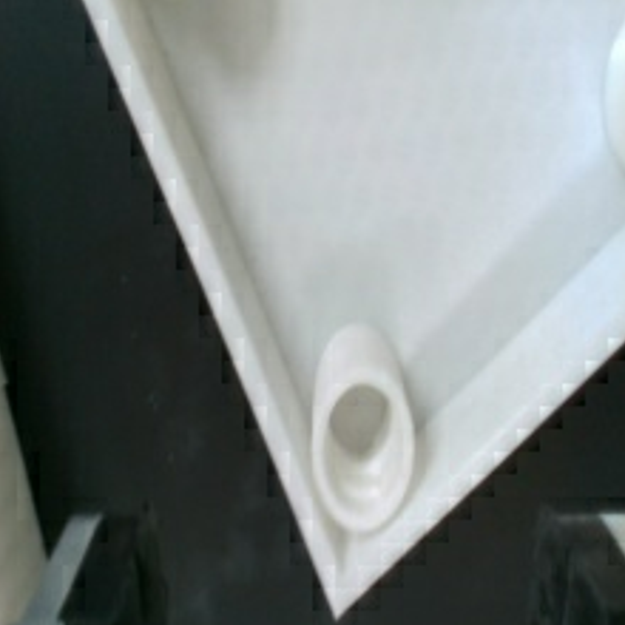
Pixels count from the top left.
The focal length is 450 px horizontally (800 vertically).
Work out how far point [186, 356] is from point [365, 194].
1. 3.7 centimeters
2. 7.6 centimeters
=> 2. 7.6 centimeters
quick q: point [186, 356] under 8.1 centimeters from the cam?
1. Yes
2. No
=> 2. No
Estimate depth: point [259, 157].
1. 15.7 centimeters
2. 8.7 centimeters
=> 1. 15.7 centimeters
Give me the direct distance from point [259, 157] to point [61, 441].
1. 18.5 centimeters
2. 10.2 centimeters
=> 2. 10.2 centimeters
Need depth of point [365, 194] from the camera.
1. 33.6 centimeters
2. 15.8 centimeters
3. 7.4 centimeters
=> 2. 15.8 centimeters
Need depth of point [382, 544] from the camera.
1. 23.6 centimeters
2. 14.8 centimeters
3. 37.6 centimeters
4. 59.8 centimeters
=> 2. 14.8 centimeters
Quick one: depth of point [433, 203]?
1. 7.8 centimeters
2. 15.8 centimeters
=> 2. 15.8 centimeters
